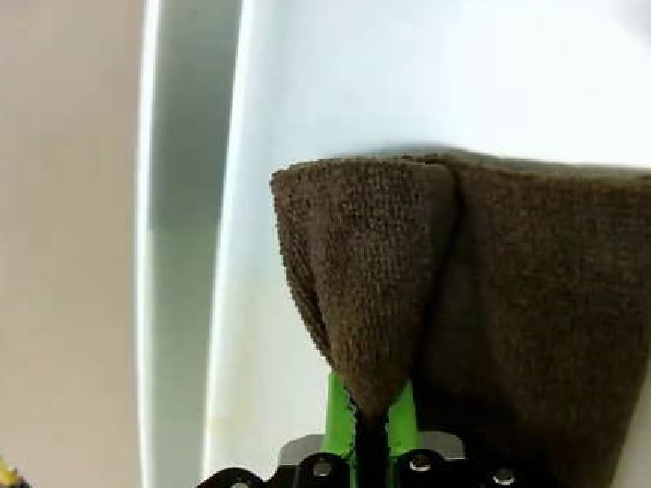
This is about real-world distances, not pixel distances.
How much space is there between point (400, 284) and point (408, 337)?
0.01 m

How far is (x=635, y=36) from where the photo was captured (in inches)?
4.04

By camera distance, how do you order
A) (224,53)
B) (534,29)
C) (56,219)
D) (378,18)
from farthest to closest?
(56,219) > (224,53) > (378,18) > (534,29)

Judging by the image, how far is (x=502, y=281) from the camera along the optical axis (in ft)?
0.41

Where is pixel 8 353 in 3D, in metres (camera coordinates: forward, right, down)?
(0.353, -0.233, 0.082)

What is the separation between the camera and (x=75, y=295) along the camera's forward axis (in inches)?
10.30

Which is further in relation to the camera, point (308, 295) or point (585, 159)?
point (308, 295)

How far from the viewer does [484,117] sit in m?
0.13

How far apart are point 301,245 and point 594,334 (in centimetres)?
7.8

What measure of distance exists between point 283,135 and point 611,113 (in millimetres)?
94

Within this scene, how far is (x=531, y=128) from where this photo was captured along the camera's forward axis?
4.82 inches

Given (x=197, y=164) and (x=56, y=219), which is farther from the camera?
(x=56, y=219)

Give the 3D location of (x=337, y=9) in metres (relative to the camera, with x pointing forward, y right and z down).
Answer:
(0.141, 0.004, -0.064)

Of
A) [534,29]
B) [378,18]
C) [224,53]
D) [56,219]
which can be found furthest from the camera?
[56,219]

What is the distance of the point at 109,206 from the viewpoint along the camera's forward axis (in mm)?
224

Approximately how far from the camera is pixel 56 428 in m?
0.33

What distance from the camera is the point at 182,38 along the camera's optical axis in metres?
0.15

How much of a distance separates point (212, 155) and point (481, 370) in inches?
4.19

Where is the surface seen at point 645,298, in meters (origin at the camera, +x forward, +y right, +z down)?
(0.111, 0.074, 0.012)

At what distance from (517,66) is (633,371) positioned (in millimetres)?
77

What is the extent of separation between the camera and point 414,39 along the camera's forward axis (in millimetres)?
132

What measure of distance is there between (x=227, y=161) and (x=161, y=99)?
0.103ft
